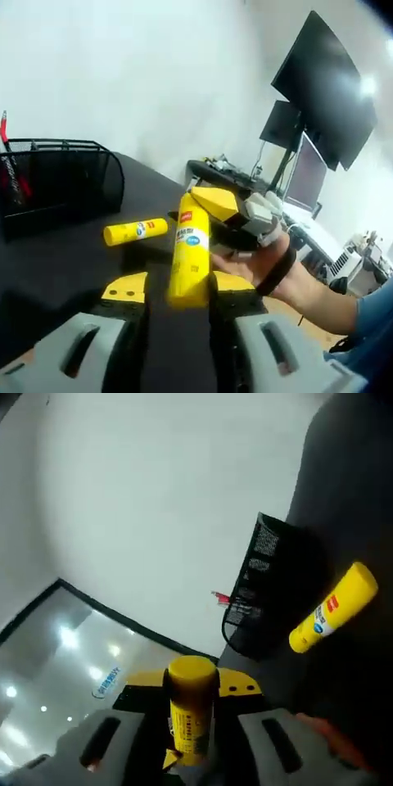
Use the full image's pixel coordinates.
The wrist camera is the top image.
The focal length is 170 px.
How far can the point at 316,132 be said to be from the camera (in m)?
0.514

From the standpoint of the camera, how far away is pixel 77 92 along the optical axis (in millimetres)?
398

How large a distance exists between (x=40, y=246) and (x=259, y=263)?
0.297m

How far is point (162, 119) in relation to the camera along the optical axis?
2.793 feet

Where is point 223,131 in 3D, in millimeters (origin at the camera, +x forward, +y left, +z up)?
(1507, -263, 595)

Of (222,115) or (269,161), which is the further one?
(269,161)

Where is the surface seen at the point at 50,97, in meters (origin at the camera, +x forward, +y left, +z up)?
(0.318, 0.432, 0.308)

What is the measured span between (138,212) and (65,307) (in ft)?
0.819

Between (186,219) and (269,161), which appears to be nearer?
(186,219)

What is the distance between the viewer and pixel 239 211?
0.553 feet

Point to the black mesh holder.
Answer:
(62,176)

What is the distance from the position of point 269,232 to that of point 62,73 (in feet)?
2.144

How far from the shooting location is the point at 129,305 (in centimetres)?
6.6

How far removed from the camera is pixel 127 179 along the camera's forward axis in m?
0.477

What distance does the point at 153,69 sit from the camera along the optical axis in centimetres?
61.4

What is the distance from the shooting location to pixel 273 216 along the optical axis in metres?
0.201

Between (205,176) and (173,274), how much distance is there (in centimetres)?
121.1

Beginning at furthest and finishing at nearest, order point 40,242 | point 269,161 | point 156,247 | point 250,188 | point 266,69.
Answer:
point 269,161 > point 266,69 > point 250,188 > point 156,247 > point 40,242

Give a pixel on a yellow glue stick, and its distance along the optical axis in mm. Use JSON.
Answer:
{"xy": [188, 260], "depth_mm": 126}
